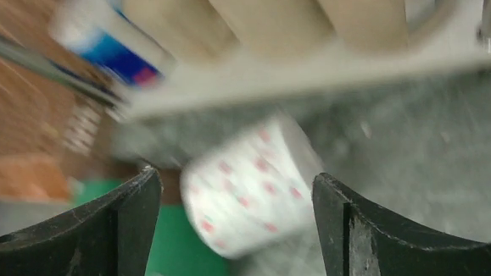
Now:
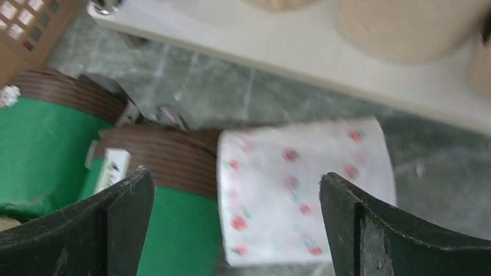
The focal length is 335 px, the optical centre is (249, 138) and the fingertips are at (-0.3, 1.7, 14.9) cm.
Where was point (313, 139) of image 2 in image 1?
[237, 149]
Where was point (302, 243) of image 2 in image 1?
[257, 227]
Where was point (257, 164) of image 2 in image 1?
[206, 182]
